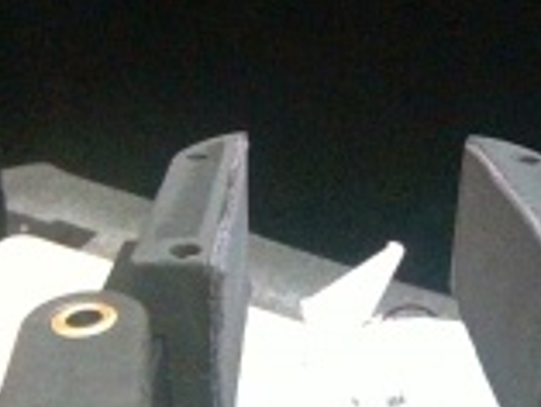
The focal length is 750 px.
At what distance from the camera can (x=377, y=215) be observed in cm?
147.1

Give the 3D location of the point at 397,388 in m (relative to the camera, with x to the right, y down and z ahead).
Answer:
(0.052, 0.075, 0.306)

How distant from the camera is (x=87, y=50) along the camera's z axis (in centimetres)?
158.8

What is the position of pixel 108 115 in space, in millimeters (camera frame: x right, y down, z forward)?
(-356, -195, 1653)

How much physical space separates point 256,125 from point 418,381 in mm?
1215

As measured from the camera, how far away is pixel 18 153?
1801 mm

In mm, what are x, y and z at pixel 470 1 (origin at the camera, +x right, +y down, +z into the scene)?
(333, -335, 1225)

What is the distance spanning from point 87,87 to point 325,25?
1.908 feet

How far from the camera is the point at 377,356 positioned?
1.049 feet

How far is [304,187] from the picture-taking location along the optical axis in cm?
151.2

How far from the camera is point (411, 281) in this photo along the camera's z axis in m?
1.499

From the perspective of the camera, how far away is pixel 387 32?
4.290 ft

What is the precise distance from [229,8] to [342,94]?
0.272 m

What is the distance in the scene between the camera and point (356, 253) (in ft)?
5.021

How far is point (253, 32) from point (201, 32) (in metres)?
0.113

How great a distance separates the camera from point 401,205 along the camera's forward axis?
1.439 m

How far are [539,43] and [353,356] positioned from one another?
3.375 feet
